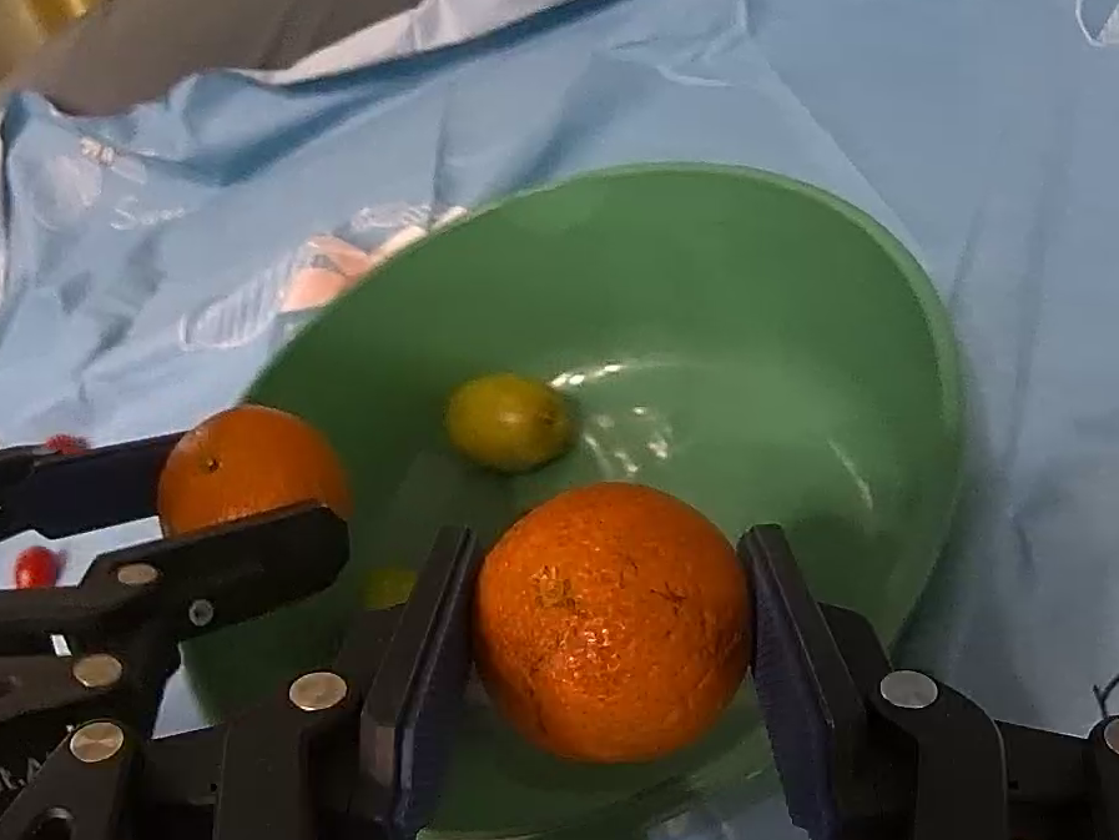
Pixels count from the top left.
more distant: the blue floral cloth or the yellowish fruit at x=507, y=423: the blue floral cloth
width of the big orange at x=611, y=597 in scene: 37 mm
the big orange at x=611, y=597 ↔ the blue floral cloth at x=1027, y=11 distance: 483 mm
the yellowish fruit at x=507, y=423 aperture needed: 45 mm
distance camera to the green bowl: 246 mm
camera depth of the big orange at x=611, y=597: 94 mm
